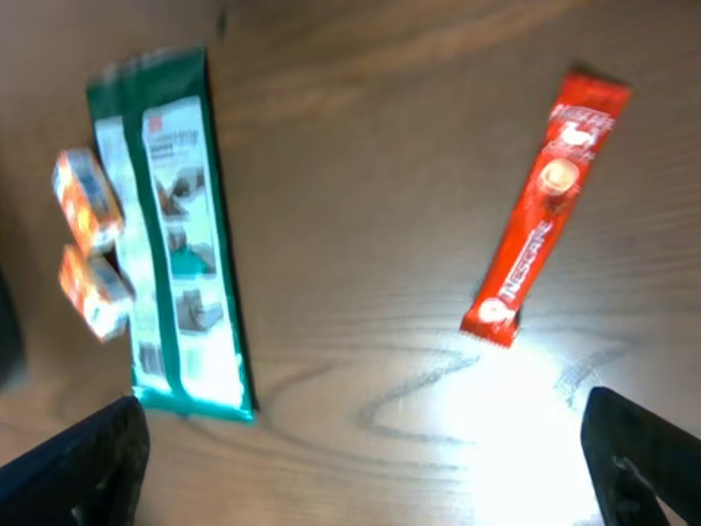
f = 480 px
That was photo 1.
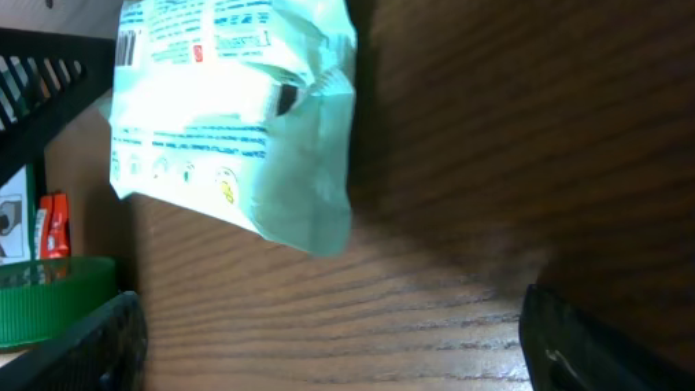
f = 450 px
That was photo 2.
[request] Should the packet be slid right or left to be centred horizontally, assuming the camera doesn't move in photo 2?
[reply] right
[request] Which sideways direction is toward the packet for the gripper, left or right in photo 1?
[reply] right
